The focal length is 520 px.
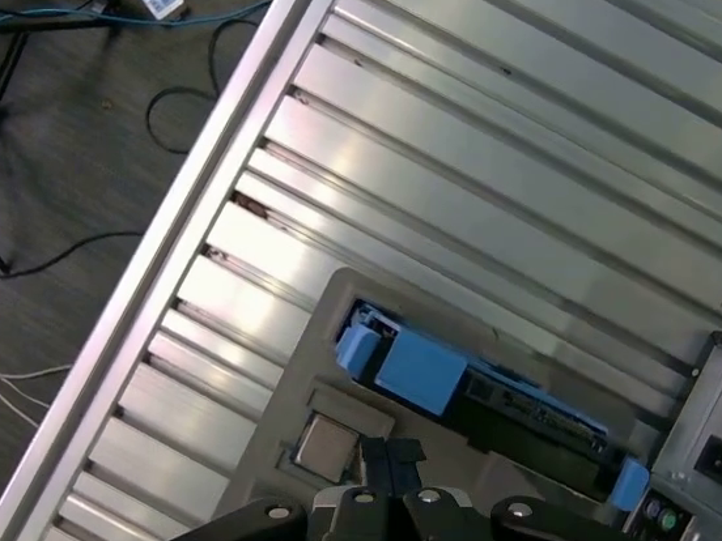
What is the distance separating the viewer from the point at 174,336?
13.36 inches

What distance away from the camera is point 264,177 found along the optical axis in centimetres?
34.3

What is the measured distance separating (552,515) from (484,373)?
0.084m

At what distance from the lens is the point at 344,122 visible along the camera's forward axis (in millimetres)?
346

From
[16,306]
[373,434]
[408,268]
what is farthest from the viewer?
[16,306]

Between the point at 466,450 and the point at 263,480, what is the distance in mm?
129

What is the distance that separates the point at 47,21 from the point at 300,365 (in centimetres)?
112.7

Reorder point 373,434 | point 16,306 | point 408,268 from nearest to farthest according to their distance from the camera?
point 373,434 → point 408,268 → point 16,306

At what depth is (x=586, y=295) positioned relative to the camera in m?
0.344

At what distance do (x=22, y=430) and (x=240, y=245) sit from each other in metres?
1.140

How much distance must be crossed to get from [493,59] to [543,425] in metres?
0.256

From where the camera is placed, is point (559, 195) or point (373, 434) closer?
point (373, 434)

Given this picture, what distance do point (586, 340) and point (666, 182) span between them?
4.69 inches

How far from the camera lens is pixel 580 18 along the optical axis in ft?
1.142

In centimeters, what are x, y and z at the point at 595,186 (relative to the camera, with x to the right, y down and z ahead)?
(15.7, -5.6, 34.6)

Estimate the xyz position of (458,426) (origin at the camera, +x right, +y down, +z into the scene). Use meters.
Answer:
(0.034, 0.055, 0.185)

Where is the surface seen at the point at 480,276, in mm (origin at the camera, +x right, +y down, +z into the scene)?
(79, 4, 344)

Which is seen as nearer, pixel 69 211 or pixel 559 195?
pixel 559 195

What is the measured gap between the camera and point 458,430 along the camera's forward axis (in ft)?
0.605

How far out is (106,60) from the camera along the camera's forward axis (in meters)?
1.174

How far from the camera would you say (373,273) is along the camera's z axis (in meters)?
0.341

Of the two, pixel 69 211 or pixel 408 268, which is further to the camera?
pixel 69 211

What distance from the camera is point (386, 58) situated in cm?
34.6
